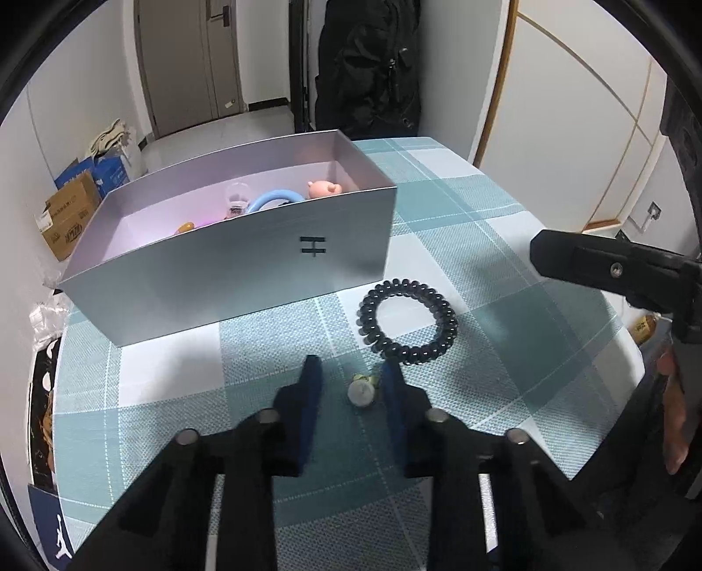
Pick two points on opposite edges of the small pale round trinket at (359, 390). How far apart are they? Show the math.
True size ≈ 1.3 cm
Opposite edges: (347, 389), (376, 392)
Size in pixels = √((376 − 347)² + (392 − 389)²) = 29 px
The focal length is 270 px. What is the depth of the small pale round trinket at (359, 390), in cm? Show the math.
Distance from the camera = focal length × true size ÷ size in pixels = 270 × 1.3 ÷ 29 = 12.1 cm
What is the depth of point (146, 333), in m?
0.125
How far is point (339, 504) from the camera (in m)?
0.088
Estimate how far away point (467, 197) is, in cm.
22.7
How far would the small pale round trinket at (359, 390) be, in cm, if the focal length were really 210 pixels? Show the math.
Distance from the camera = focal length × true size ÷ size in pixels = 210 × 1.3 ÷ 29 = 9.4 cm
